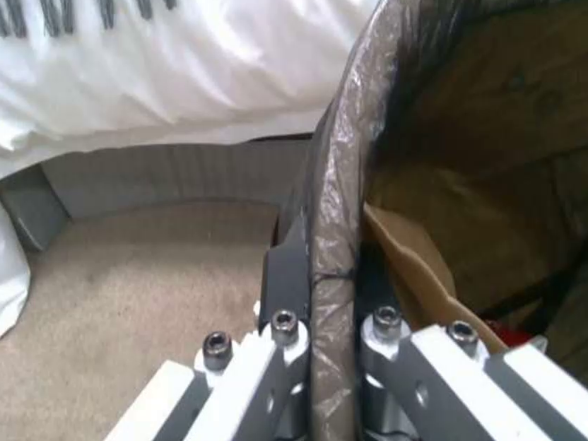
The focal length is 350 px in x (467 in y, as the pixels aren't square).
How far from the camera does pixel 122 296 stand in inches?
30.05

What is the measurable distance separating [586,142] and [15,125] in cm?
80.0

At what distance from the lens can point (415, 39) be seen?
0.431 ft

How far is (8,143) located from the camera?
2.043 ft

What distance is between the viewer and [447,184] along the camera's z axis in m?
0.233

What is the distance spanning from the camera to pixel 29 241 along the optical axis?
0.824m

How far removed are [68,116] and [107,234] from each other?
12.59 inches

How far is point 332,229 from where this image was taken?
11.2 centimetres

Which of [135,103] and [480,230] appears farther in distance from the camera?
[135,103]

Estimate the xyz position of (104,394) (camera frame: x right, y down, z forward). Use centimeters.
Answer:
(-35.8, 24.5, 63.9)

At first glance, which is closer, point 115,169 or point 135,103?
point 135,103

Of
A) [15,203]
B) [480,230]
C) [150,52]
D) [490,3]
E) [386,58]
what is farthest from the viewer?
[15,203]

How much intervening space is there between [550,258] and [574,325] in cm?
3.6

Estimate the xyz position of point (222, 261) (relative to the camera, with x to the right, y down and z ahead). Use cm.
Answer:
(-16.8, 7.2, 80.4)

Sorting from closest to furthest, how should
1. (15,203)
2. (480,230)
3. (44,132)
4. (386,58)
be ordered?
(386,58) < (480,230) < (44,132) < (15,203)

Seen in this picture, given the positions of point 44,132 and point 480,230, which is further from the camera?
point 44,132

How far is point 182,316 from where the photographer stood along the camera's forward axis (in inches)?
28.56

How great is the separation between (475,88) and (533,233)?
4.27 inches

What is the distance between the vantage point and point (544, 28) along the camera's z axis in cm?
16.7

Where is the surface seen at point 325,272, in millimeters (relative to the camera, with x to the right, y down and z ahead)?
(10, 12, 110)

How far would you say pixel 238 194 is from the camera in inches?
35.36

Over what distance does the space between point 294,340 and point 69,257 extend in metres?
0.922

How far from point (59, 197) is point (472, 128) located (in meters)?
0.971
